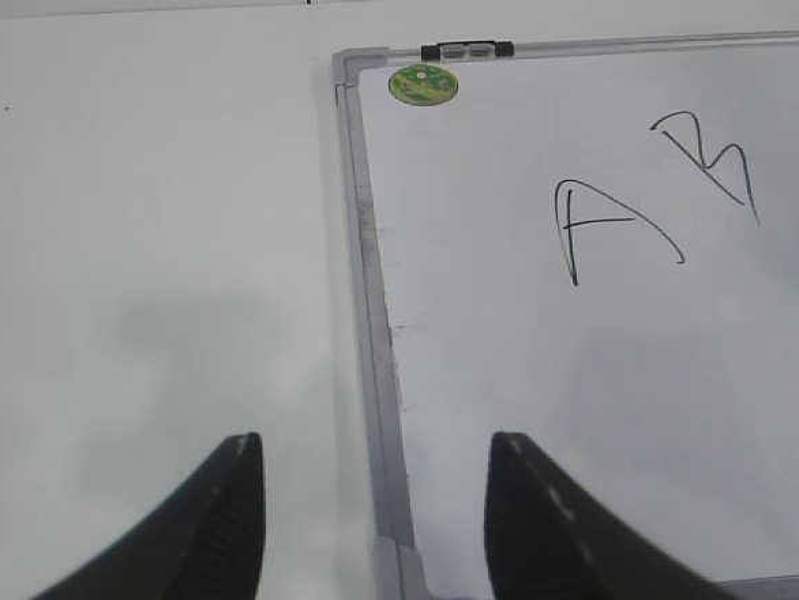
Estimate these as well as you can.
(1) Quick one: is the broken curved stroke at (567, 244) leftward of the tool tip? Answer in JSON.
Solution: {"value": false}
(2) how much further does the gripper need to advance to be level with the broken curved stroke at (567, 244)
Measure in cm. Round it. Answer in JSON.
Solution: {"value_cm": 31}
